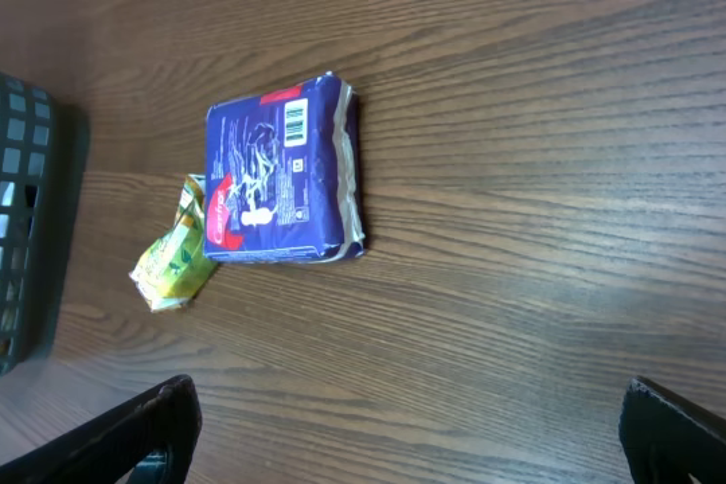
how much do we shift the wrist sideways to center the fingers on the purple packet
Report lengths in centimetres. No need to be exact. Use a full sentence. The lateral move that lines the hand up with the purple packet is 9 centimeters to the left.
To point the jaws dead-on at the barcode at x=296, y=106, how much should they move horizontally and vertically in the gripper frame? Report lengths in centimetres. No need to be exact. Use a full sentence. In the end effector's frame, pointing the fingers straight at the barcode at x=296, y=106 calls for a shift of 8 centimeters to the left and 3 centimeters up.
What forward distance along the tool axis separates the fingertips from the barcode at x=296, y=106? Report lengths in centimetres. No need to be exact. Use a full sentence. Along the gripper's pointing direction, the barcode at x=296, y=106 lies ahead of the fingertips by 24 centimeters.
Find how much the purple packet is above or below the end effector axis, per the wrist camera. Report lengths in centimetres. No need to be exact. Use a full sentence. In the end effector frame, the vertical misalignment between the approach axis and the purple packet is 1 centimeter up.
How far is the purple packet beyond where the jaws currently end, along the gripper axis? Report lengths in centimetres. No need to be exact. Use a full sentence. The along-axis distance from the fingertips to the purple packet works out to 24 centimeters.
